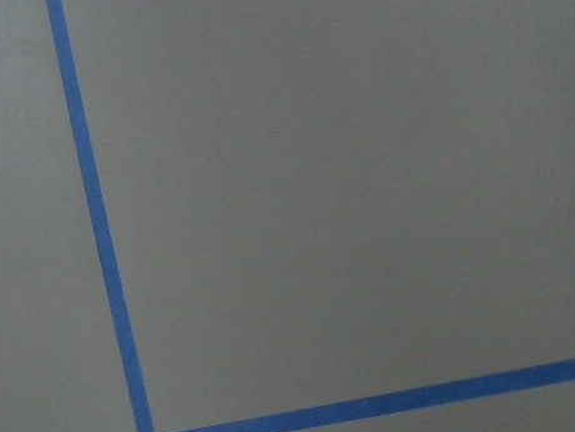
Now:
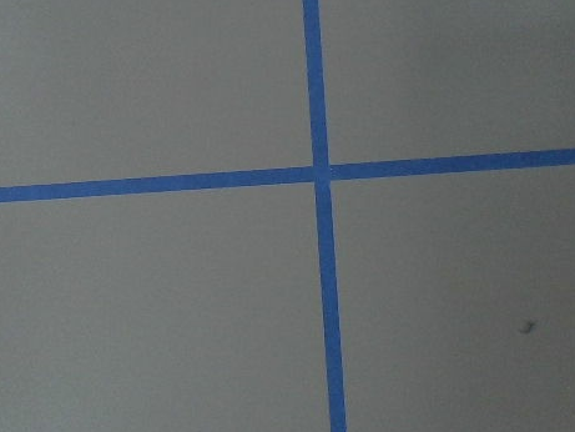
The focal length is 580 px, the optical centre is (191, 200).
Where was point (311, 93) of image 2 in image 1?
[126, 353]
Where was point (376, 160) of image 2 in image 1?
[207, 422]
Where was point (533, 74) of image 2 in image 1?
[365, 299]
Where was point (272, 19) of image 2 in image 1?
[75, 277]
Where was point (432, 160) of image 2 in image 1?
[269, 416]
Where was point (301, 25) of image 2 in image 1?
[105, 280]
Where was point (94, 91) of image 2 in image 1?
out of view
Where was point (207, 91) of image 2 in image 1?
[22, 364]
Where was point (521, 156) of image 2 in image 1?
[372, 400]
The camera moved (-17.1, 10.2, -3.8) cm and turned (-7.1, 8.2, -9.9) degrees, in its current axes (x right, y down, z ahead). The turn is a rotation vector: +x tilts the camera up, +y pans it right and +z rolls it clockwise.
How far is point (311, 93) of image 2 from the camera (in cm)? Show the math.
In image 1: (126, 353)
Lens distortion: small
Corrected for the turn = (126, 353) rotated by (7.1, -8.2, 9.9) degrees = (23, 261)
Disparity in x = 23 − 311 = -288 px
Pixels from centre = 23 − 191 = -168 px
Depth = (focal length × move right − pixels from centre × move ahead) / disparity = (580 × (-17.1) − (-168) × (-3.8)) / (-288) = (-9918 − 638.4) / (-288) = -10556.4 / (-288) = 36.7 cm
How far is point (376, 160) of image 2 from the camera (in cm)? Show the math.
In image 1: (207, 422)
Lens distortion: small
Corrected for the turn = (207, 422) rotated by (7.1, -8.2, 9.9) degrees = (94, 337)
Disparity in x = 94 − 376 = -282 px
Pixels from centre = 94 − 191 = -97 px
Depth = (focal length × move right − pixels from centre × move ahead) / disparity = (580 × (-17.1) − (-97) × (-3.8)) / (-282) = (-9918 − 368.6) / (-282) = -10286.6 / (-282) = 36.5 cm
